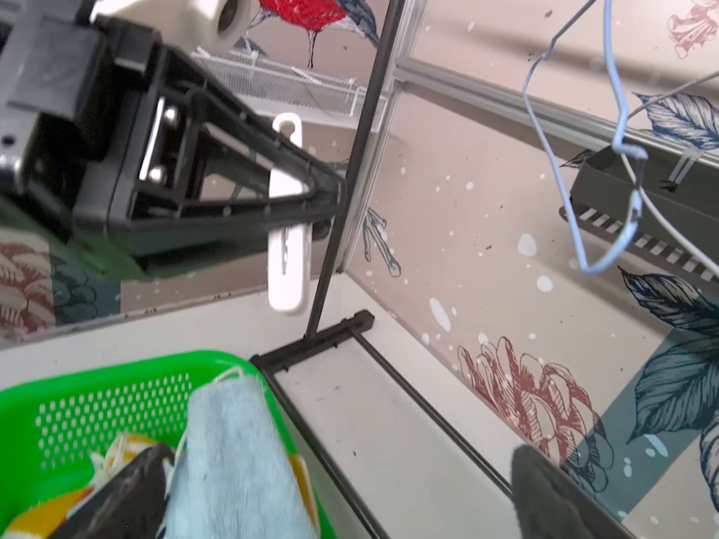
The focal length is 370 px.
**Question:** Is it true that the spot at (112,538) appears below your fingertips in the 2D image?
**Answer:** yes

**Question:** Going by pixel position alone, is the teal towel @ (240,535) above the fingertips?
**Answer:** no

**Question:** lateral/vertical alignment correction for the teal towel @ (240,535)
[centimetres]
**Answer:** left: 6.0 cm; down: 15.3 cm

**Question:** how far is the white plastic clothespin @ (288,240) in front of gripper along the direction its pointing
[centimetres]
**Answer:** 6.6 cm

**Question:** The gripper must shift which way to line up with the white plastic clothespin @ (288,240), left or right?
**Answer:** left

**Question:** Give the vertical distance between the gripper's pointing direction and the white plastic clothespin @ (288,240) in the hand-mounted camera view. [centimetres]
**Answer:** up: 2.9 cm

